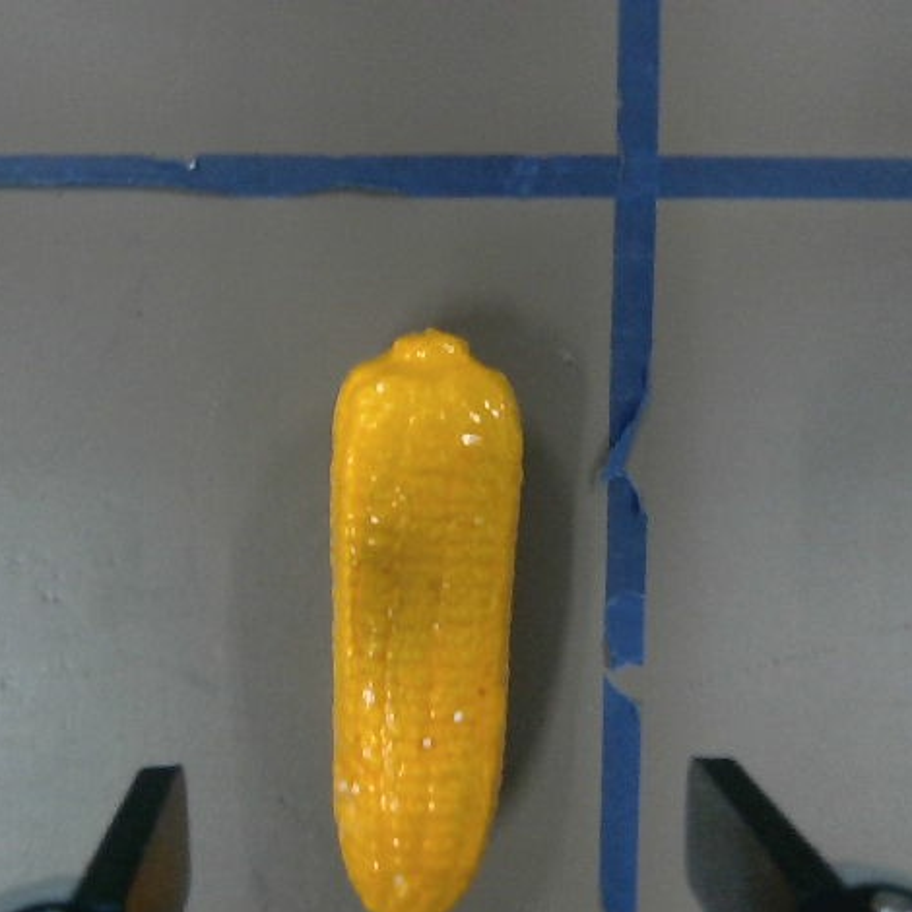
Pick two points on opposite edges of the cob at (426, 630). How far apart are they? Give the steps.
Physical size ≈ 3.7 cm
Edges: (332, 630), (509, 630)
Apparent size = 509 - 332 = 177 px
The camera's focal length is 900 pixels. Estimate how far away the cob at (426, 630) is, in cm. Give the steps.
Distance = focal length * physical size / apparent size = 900 * 3.7 / 177 = 18.8 cm
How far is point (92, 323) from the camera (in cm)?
21.3
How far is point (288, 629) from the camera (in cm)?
22.2
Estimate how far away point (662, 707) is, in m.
0.22
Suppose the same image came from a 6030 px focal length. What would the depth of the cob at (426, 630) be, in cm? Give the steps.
Distance = focal length * physical size / apparent size = 6030 * 3.7 / 177 = 126.1 cm
